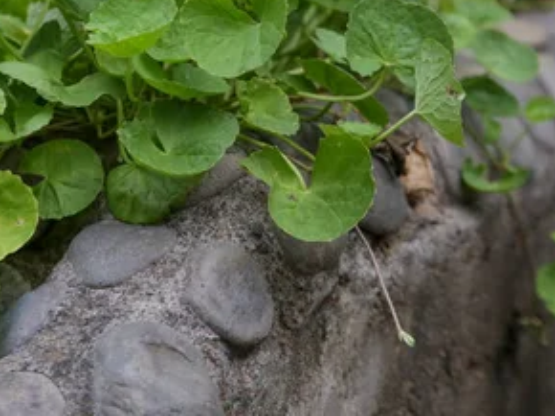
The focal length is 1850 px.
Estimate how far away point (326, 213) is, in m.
0.758
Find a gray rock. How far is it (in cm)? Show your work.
Pixel: (117, 252)
Endpoints: (71, 263), (177, 236)
Apparent size = sqrt((177 - 71)^2 + (263 - 236)^2) = 109 px
Physical size ≈ 4.6 cm
Distance = focal length * physical size / apparent size = 1850 * 4.6 / 109 = 78.1 cm
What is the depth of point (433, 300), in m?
0.917
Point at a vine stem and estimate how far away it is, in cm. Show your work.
Pixel: (385, 292)
Endpoints: (356, 227), (408, 346)
Apparent size = sqrt((408 - 356)^2 + (346 - 227)^2) = 130 px
Physical size ≈ 5.3 cm
Distance = focal length * physical size / apparent size = 1850 * 5.3 / 130 = 75.4 cm
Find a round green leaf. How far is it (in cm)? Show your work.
Pixel: (324, 188)
Endpoints: (268, 198), (372, 183)
Apparent size = sqrt((372 - 268)^2 + (198 - 183)^2) = 105 px
Physical size ≈ 4.3 cm
Distance = focal length * physical size / apparent size = 1850 * 4.3 / 105 = 75.8 cm
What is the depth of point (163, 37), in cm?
77.7
